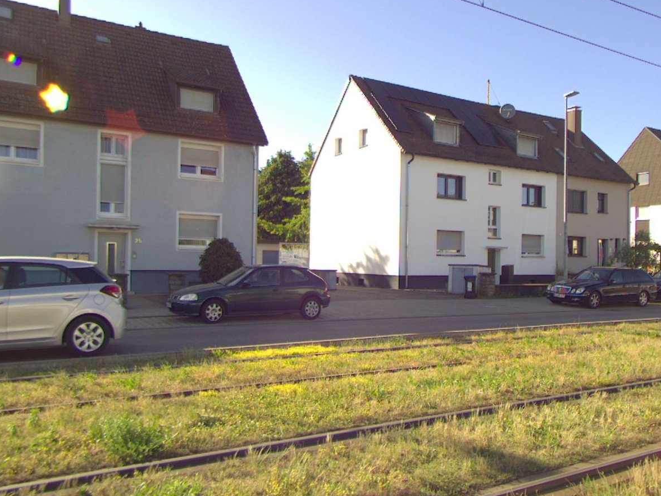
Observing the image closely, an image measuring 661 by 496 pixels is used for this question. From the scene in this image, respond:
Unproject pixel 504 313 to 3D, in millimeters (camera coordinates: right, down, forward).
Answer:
(5226, 1915, 16621)

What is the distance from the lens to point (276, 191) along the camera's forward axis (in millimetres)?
51814

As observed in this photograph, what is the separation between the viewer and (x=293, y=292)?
46.6 ft

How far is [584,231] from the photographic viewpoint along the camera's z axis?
113 ft

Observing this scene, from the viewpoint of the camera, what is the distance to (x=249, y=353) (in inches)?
339

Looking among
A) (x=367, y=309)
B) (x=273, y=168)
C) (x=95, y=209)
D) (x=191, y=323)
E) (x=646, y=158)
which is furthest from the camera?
(x=273, y=168)

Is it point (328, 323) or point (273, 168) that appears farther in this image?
point (273, 168)

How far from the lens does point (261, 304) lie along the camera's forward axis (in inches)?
539

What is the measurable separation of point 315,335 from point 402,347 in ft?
7.94

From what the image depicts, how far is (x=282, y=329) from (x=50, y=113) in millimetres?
13085

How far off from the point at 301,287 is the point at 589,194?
1068 inches

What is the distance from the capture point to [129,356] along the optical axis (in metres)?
8.59

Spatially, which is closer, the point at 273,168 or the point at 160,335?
the point at 160,335

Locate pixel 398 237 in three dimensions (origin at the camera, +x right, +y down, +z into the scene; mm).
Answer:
(3396, -483, 27567)

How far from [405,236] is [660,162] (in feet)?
98.4

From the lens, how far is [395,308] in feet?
56.7

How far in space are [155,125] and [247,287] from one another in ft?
35.1

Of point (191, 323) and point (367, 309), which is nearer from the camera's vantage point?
point (191, 323)

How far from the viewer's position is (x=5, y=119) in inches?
757

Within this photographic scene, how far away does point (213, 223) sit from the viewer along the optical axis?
2319 centimetres

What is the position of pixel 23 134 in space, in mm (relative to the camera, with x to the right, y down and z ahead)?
(-10929, -3867, 19785)

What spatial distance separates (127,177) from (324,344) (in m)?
14.7

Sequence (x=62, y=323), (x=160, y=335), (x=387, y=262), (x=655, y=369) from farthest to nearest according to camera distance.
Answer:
1. (x=387, y=262)
2. (x=160, y=335)
3. (x=62, y=323)
4. (x=655, y=369)
